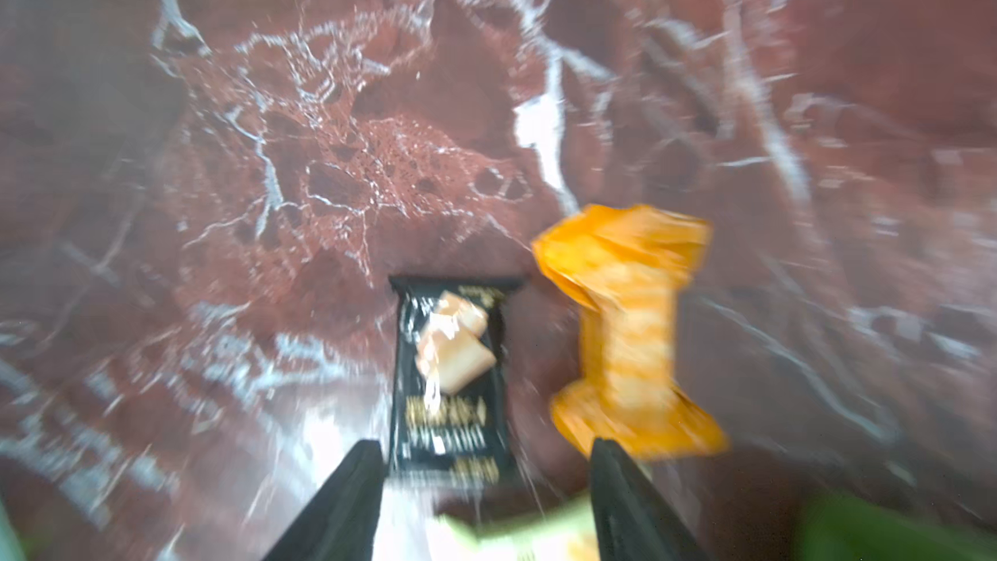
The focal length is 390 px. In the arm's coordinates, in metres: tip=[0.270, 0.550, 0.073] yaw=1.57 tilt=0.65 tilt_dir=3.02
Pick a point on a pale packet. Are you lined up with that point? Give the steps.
Pale packet: at (516, 540)
Where the gripper would land, going straight down: (475, 411)
Offset right in the picture ≈ 0.015 m
Offset up in the picture ≈ -0.040 m
Picture right, in the arm's axes = (cos(yaw), sin(yaw)) = (cos(1.57), sin(1.57)) = (0.001, 1.000)
Picture up, in the arm's axes = (-sin(yaw), cos(yaw)) = (-1.000, 0.001)
Move = offset right · picture right + offset up · picture up = 0.015 · (0.001, 1.000) + (-0.040) · (-1.000, 0.001) = (0.040, 0.015) m
Target = tip + move = (0.270, 0.550) + (0.040, 0.015) = (0.310, 0.565) m
Distance to move = √(0.040² + 0.015²) = 0.043 m
Lined up (within 0.02 m)? 0.043 ≥ 0.02, so no
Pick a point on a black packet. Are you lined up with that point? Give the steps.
Black packet: at (451, 369)
Where the gripper would land, going straight down: (475, 411)
Offset right in the picture ≈ -0.009 m
Offset up in the picture ≈ 0.014 m
Picture right, in the arm's axes = (cos(yaw), sin(yaw)) = (cos(1.57), sin(1.57)) = (0.001, 1.000)
Picture up, in the arm's axes = (-sin(yaw), cos(yaw)) = (-1.000, 0.001)
Move = offset right · picture right + offset up · picture up = -0.009 · (0.001, 1.000) + 0.014 · (-1.000, 0.001) = (-0.014, -0.009) m
Target = tip + move = (0.270, 0.550) + (-0.014, -0.009) = (0.256, 0.541) m
Distance to move = √((-0.014)² + (-0.009)²) = 0.017 m
Lined up (within 0.02 m)? 0.017 < 0.02, so yes
